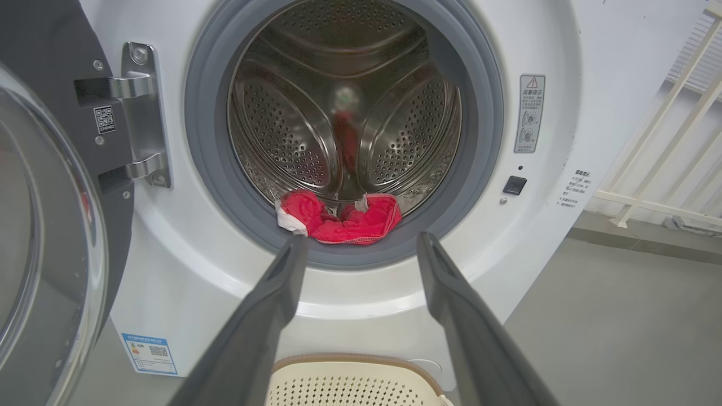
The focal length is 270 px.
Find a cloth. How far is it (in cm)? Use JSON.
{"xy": [369, 219], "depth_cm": 43.2}
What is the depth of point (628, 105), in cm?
26.9
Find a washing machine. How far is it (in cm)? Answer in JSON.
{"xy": [309, 91], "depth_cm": 59.5}
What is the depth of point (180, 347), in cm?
42.2
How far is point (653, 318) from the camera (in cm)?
94.6
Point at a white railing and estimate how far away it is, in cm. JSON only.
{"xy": [633, 201], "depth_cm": 141.7}
